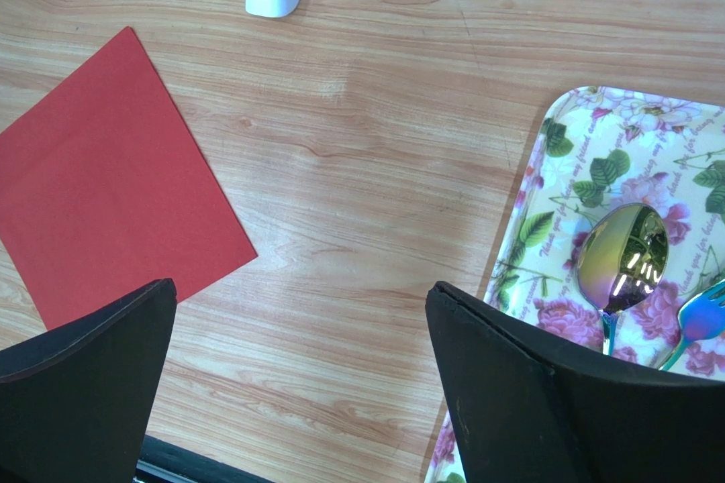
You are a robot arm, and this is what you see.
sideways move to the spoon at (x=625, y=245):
right 17.4 centimeters
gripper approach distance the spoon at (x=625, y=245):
6.1 centimeters
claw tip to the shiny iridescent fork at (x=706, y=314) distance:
25.7 centimeters
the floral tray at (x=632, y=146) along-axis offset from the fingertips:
12.1 centimeters
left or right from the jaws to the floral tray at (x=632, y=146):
right
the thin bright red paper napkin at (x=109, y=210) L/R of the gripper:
left
